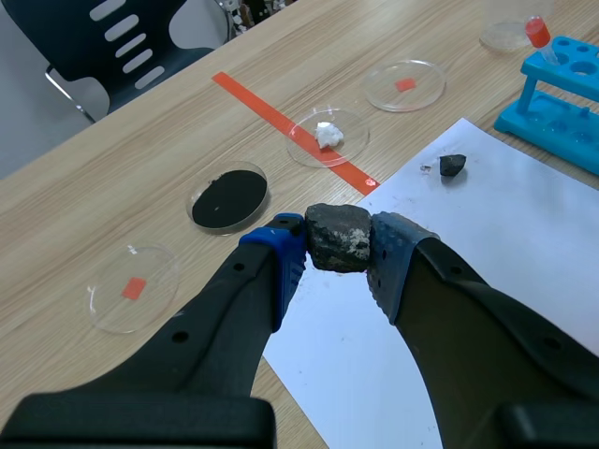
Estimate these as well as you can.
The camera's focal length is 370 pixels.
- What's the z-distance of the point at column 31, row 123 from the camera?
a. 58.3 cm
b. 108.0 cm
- b.
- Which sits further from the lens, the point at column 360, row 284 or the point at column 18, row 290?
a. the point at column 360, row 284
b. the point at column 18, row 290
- b.
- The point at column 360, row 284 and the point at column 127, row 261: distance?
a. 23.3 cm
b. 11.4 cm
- a.
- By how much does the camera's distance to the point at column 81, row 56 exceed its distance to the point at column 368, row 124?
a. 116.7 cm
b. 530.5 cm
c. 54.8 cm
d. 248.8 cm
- c.
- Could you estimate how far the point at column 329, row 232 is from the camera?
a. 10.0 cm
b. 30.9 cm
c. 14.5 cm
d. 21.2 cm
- c.
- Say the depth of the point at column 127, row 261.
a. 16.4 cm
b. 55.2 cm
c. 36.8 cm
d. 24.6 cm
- c.
